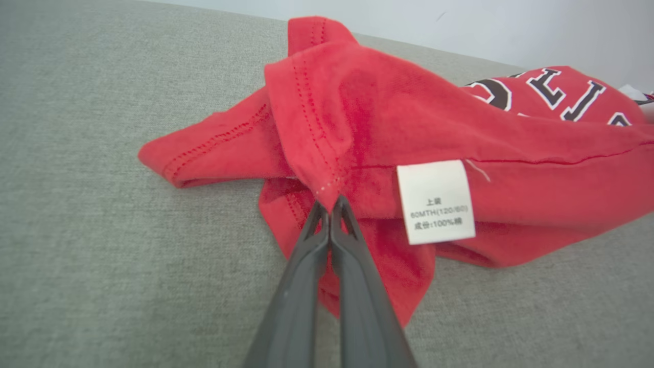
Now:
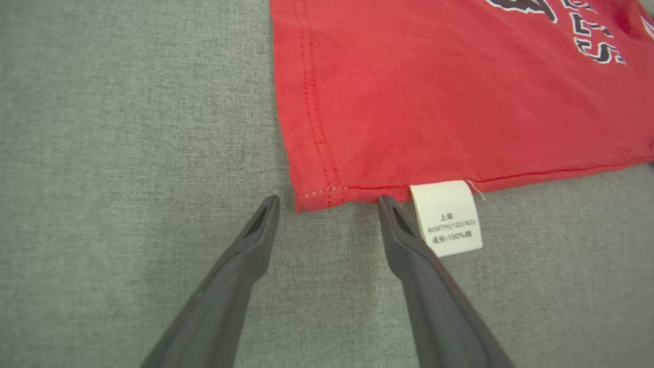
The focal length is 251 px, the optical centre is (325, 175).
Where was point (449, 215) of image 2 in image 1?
moved
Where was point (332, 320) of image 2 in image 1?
out of view
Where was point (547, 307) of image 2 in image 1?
out of view
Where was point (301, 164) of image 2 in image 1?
moved
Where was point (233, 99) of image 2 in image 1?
[197, 346]
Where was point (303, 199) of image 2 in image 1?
moved
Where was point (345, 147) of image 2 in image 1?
moved
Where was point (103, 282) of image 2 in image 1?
out of view
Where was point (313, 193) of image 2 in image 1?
moved
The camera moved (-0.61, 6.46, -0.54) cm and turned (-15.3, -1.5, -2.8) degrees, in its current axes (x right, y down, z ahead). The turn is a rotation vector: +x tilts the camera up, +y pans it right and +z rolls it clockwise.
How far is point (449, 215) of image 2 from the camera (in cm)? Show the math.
Same point in image 1: it moved, so can't triangulate
Depth ≈ 10.1 cm
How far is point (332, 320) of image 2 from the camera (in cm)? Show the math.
Same point in image 1: out of view, so can't triangulate
Depth ≈ 9.4 cm
